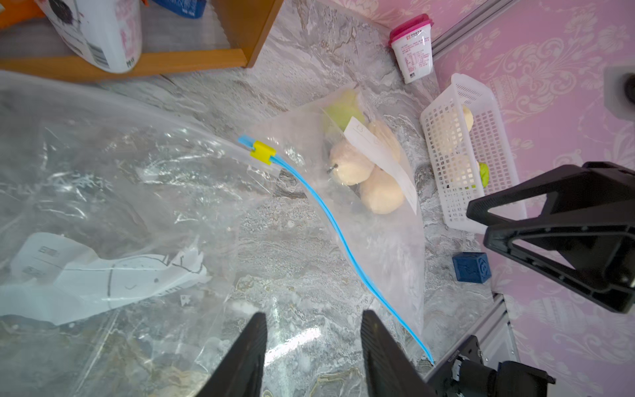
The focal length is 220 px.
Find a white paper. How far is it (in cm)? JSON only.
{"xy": [360, 137], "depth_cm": 27.7}
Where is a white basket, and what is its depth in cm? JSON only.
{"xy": [457, 148], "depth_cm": 47.9}
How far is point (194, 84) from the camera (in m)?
0.285
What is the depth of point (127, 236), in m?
0.223
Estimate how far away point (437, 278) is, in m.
0.490
